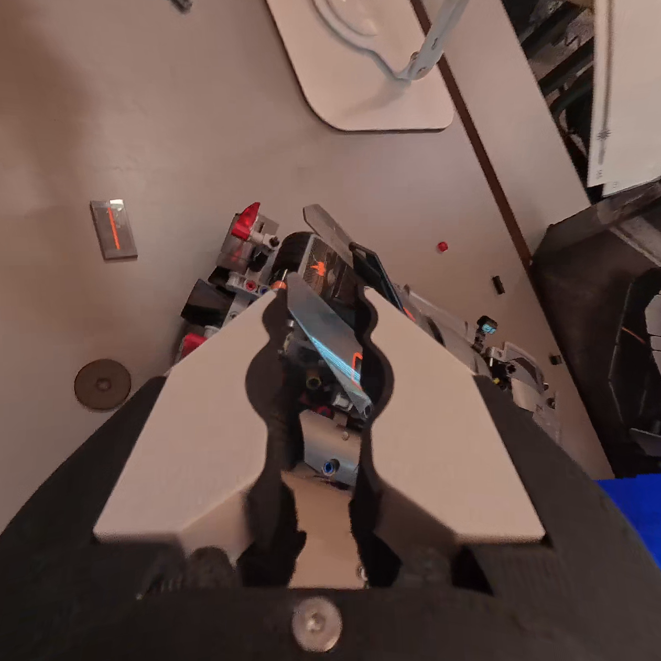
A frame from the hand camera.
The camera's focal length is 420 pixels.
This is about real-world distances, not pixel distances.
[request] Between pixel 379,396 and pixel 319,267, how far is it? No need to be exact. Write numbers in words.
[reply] three inches
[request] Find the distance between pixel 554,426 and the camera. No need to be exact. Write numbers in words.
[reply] twelve inches
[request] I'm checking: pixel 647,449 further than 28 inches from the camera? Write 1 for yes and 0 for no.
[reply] 0
